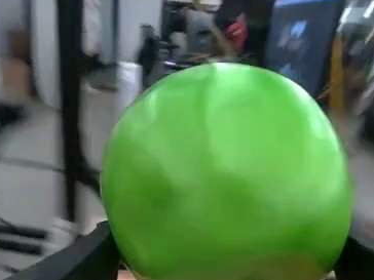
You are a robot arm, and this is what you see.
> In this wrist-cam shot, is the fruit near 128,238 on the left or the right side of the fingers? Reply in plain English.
Confirmed: left.
